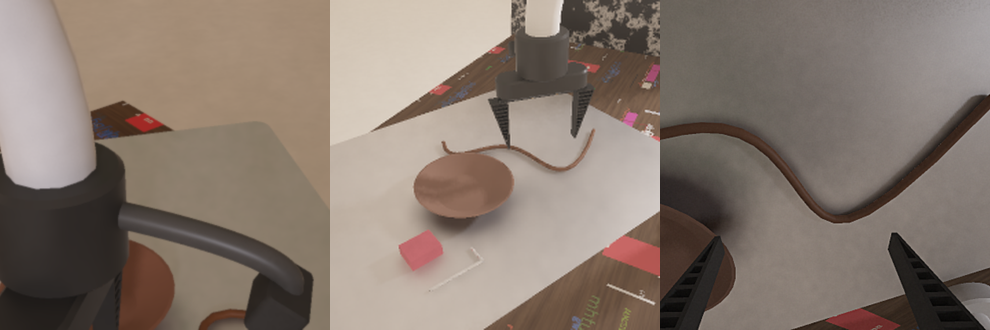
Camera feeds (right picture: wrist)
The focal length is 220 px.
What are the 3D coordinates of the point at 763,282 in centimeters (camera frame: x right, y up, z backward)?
(-6.3, -11.9, -22.1)

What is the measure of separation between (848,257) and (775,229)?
7.9cm

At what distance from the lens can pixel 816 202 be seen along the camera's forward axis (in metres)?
0.179

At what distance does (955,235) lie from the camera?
22.1cm

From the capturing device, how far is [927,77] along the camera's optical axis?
14.3 centimetres

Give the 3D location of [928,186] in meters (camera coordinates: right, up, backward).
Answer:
(0.082, -0.017, -0.187)

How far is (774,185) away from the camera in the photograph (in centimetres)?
16.6

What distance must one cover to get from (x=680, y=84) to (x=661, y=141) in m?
0.042

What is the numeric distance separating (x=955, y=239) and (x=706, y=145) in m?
0.234

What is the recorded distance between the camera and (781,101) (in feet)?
0.446

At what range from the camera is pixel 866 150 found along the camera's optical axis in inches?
6.39

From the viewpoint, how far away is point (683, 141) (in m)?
0.139

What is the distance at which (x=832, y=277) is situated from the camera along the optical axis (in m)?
0.231

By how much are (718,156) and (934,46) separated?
150 mm

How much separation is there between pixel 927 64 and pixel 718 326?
0.333 metres

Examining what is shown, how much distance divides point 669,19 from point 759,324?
0.307 metres

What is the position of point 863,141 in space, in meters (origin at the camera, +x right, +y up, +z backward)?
(0.026, 0.016, -0.158)

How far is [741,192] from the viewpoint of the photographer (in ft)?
0.540
